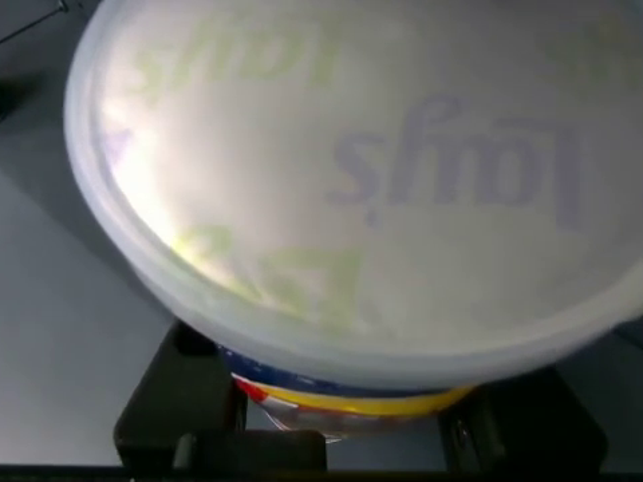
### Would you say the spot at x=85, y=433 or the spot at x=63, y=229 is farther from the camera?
spot at x=63, y=229

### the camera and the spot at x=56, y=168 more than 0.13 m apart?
yep

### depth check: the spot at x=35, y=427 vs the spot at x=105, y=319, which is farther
spot at x=105, y=319

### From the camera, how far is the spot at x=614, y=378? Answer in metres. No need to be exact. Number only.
0.24

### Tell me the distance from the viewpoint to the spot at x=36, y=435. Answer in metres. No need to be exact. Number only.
0.21

